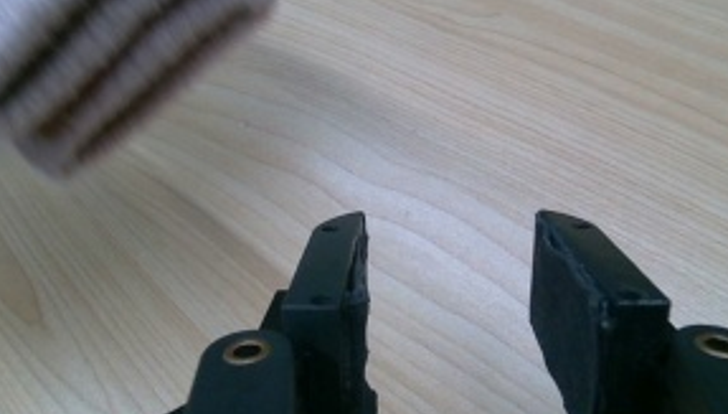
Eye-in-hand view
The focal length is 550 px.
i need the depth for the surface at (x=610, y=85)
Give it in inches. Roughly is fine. 9 inches
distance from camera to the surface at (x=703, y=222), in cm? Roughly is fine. 18 centimeters
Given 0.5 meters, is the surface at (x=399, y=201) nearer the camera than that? yes
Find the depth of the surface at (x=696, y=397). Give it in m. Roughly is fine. 0.06 meters
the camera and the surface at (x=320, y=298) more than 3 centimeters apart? yes
